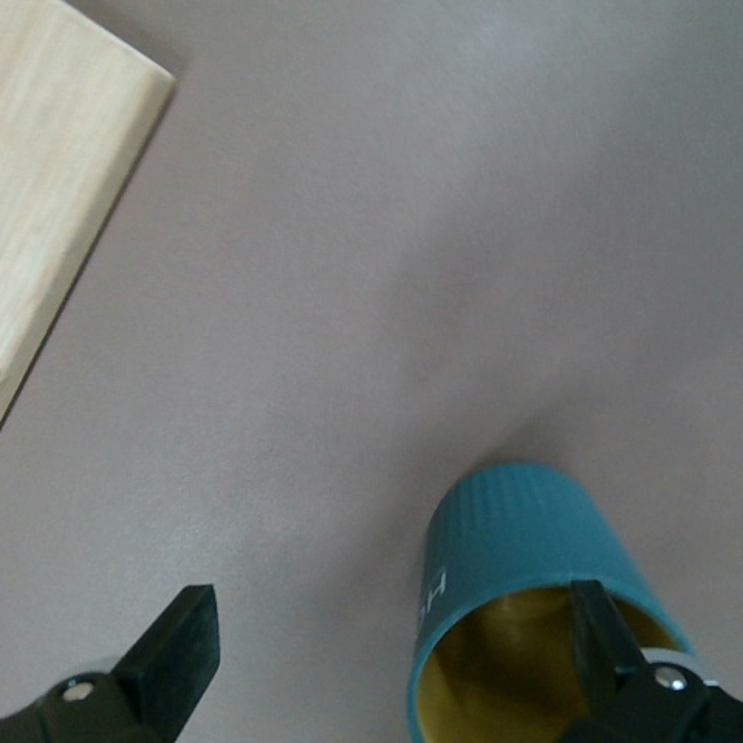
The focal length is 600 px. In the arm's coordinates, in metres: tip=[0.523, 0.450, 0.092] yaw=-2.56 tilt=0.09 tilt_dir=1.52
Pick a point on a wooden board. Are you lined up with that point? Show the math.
Wooden board: at (47, 104)
Spot straight below the gripper: (417, 474)
Gap right in the picture: about -0.134 m
Gap up in the picture: about 0.147 m
Picture right, in the arm's axes = (cos(yaw), sin(yaw)) = (cos(-2.56), sin(-2.56)) = (-0.836, -0.549)
Picture up, in the arm's axes = (-sin(yaw), cos(yaw)) = (0.549, -0.836)
Move = gap right * picture right + gap up * picture up = -0.134 * (-0.836, -0.549) + 0.147 * (0.549, -0.836) = (0.193, -0.049) m
New position = tip + move = (0.523, 0.450) + (0.193, -0.049) = (0.716, 0.401) m
Distance to move = sqrt(0.193^2 + (-0.049)^2) = 0.199 m
Lined up (within 0.02 m)? 0.199 >= 0.02, so no
